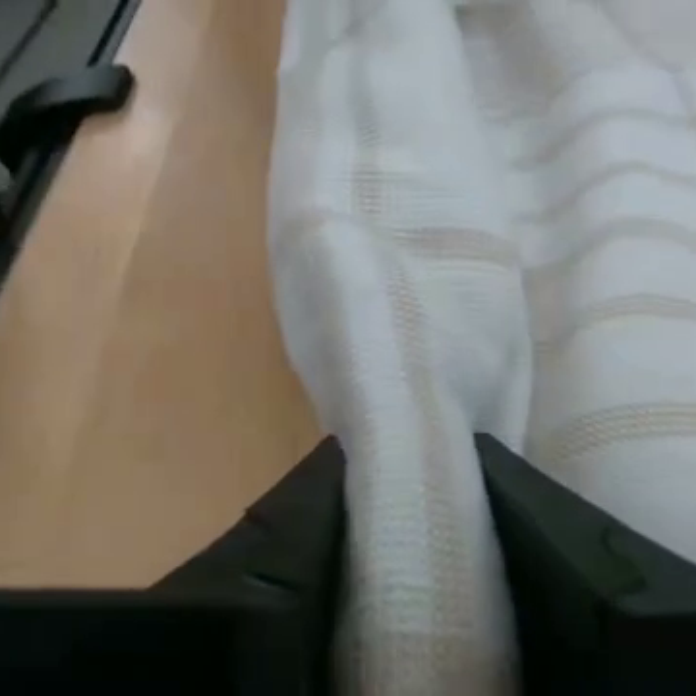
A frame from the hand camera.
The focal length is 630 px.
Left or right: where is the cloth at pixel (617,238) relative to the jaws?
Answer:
Right
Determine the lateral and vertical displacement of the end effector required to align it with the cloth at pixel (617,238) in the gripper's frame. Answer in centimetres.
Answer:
5.2 cm right, 2.9 cm up
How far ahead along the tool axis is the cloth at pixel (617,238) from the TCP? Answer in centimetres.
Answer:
Approx. 5.2 cm
